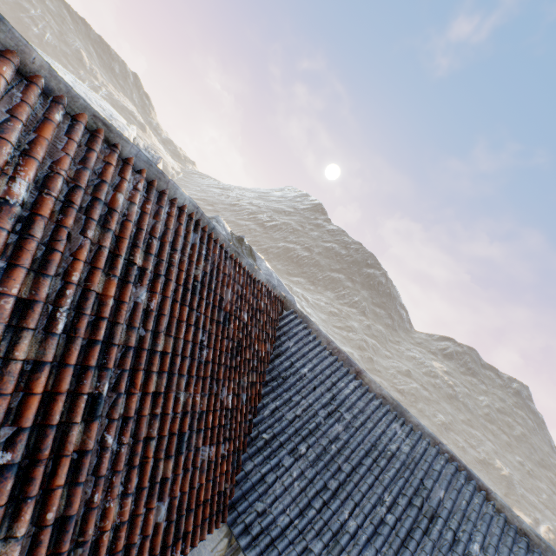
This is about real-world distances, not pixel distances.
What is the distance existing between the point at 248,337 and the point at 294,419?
6.16 feet

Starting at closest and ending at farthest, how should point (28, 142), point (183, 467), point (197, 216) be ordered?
1. point (28, 142)
2. point (183, 467)
3. point (197, 216)

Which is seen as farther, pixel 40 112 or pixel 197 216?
pixel 197 216

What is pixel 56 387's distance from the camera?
2191 millimetres

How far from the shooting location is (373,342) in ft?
243

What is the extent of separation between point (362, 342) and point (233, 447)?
6683cm

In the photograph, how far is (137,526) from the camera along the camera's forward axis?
8.93 feet

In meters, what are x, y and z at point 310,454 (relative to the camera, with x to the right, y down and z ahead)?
(0.60, 3.26, 5.12)

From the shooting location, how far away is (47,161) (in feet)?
7.62

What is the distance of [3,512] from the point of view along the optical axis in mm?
1809

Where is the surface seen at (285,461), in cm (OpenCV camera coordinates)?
(13, 328, 497)

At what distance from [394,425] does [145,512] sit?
4842 mm

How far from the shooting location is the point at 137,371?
291cm

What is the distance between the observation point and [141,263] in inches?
124

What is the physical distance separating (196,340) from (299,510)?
3.24 metres

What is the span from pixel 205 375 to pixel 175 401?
66 centimetres

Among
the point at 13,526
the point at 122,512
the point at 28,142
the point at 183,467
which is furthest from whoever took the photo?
the point at 183,467

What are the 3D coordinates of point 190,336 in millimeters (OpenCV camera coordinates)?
(-1181, 793, 3762)

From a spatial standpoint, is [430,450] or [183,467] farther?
[430,450]

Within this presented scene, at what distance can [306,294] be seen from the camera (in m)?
77.2

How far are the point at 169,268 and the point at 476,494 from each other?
6653 mm

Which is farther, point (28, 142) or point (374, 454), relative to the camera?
point (374, 454)

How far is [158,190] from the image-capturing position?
353 cm
